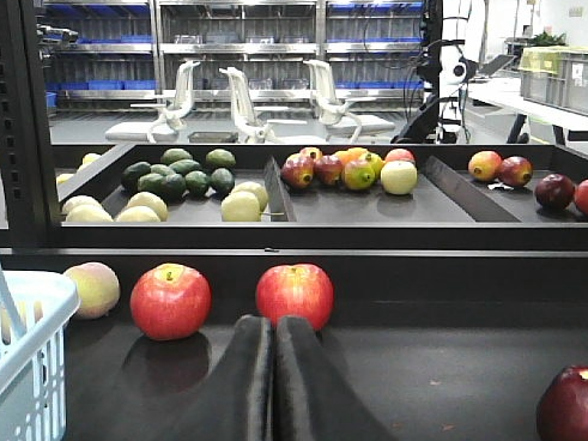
Is the point at (425, 255) or is the point at (188, 430) the farther one from the camera? Answer: the point at (425, 255)
depth of the point at (555, 189)
(in cm) No need to be exact. Answer: 126 cm
which is nearer, the point at (217, 261) or the point at (140, 314) Answer: the point at (140, 314)
What is the distance between the camera and the point at (47, 392)? (in cm) No need to be exact. Answer: 51 cm
